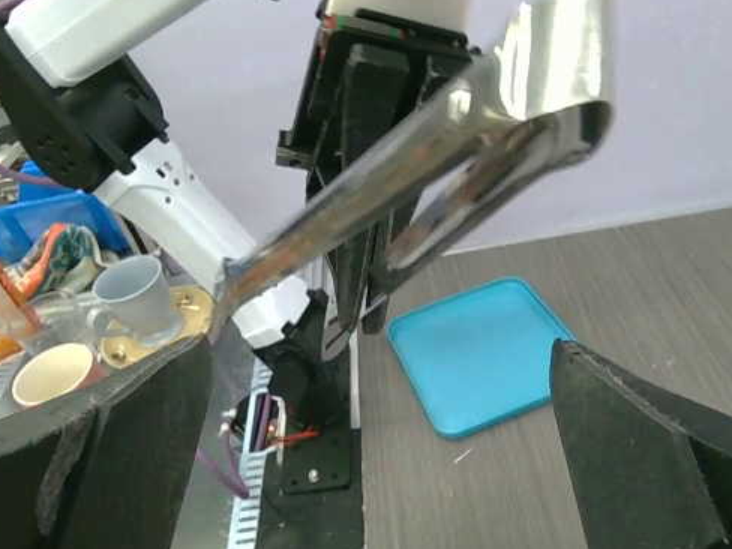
the surface at (392, 521) camera range ... 531 millimeters
3D dist the surface at (488, 300) to the surface at (56, 87) ... 506 millimeters
the surface at (488, 300) or the surface at (56, 87) nearer camera ... the surface at (56, 87)
the surface at (308, 227) or the surface at (62, 446) farther away ... the surface at (308, 227)
depth to the surface at (6, 92) ... 417 millimeters
the surface at (654, 533) → the surface at (62, 446) length ... 90 millimeters
depth at the surface at (654, 533) ... 90 millimeters
the surface at (6, 92) distance from the surface at (392, 521) ... 461 millimeters
